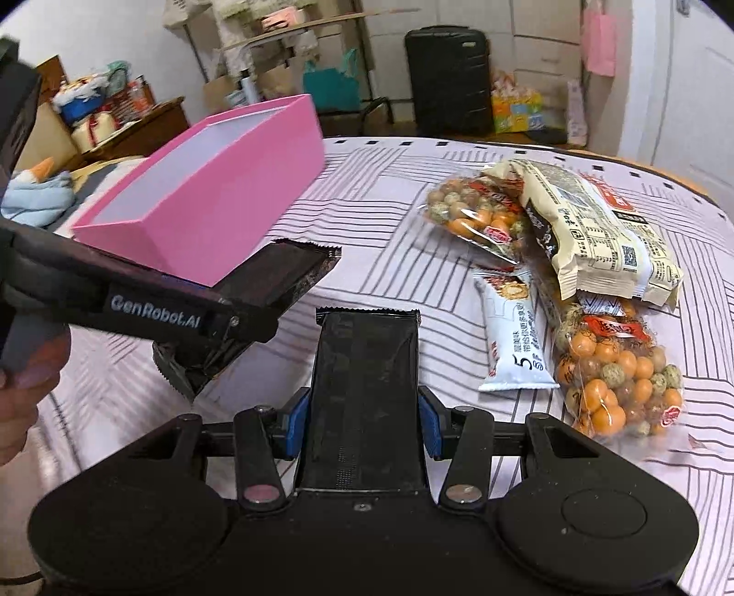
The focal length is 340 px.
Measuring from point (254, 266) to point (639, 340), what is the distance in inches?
9.92

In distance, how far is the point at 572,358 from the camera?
0.575ft

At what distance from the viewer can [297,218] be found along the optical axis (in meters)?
0.362

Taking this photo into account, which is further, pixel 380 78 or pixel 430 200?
pixel 380 78

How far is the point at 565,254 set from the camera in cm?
17.5

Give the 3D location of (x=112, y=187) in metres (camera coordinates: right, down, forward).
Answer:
(-0.325, -0.172, 0.331)

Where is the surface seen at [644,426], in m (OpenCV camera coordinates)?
(0.165, 0.063, 0.143)

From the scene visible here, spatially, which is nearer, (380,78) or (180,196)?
(180,196)

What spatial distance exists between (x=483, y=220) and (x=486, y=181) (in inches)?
2.89

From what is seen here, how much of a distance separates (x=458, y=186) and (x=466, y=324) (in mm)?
137

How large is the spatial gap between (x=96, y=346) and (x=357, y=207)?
33.3cm

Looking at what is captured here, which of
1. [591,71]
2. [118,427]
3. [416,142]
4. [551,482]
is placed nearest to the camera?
[551,482]

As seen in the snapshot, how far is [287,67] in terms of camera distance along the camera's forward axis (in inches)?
41.78

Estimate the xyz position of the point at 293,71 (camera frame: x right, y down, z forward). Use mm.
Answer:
(-278, -987, 1080)

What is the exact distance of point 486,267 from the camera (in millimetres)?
259

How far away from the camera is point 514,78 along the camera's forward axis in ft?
4.036

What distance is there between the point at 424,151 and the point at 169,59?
1.804 m

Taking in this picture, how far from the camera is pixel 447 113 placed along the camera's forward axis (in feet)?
4.321

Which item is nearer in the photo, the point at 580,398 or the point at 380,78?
the point at 580,398

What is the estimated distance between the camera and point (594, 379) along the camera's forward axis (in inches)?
6.14

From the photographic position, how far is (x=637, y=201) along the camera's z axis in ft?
0.923

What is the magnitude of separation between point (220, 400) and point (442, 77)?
1.523 meters

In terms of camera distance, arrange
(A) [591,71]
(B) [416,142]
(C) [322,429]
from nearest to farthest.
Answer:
(C) [322,429] < (B) [416,142] < (A) [591,71]
